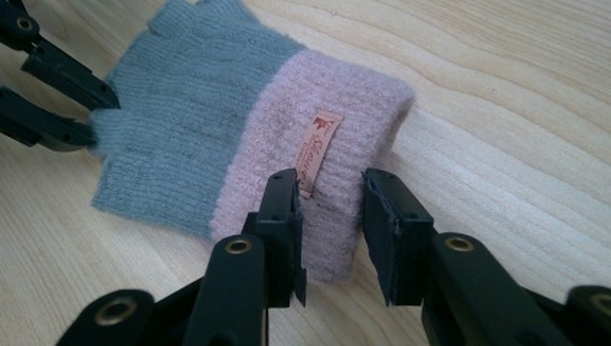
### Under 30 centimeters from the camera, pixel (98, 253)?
yes

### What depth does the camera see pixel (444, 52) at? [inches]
The depth is 6 inches.

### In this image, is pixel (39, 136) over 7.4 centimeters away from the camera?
yes

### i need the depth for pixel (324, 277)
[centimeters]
It's roughly 11 centimeters from the lens.

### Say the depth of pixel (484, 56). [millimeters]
Somewhere near 149 millimeters.

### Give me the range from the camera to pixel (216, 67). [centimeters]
It's 16 centimeters away.

